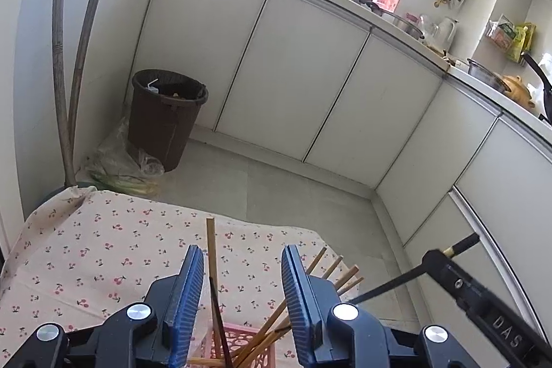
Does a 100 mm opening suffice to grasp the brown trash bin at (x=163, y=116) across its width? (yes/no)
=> no
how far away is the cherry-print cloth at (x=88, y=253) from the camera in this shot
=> 41.8 cm
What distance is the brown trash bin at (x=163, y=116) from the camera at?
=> 90.9 cm
